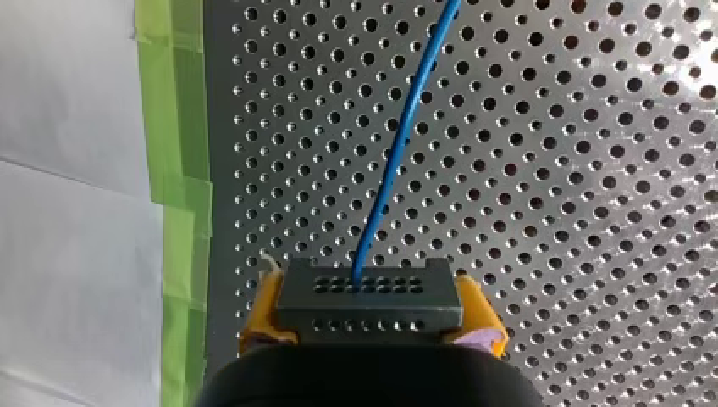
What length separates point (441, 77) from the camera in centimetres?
32.3

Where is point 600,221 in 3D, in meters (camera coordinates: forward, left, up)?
(0.332, -0.155, -0.002)

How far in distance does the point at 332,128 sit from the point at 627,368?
268 mm

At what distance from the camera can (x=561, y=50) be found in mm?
303

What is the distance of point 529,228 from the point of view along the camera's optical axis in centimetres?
34.8

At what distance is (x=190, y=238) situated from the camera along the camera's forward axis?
0.406 m

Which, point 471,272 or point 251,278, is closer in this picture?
point 471,272

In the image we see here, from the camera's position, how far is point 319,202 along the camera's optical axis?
37.1 cm

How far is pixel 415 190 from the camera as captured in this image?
0.355 m

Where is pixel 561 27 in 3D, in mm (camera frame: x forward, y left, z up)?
(299, -117, 111)

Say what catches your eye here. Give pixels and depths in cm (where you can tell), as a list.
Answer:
- dark connector [368,294]
- perforated table [593,211]: 33.1 cm
- blue cable [395,161]

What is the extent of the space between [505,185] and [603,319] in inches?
4.65

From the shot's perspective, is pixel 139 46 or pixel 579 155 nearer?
pixel 579 155

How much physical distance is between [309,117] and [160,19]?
12.1cm

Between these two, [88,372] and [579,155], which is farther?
[88,372]

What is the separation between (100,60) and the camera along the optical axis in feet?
1.217

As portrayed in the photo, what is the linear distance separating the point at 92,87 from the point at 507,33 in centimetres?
29.7

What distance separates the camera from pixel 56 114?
0.397m
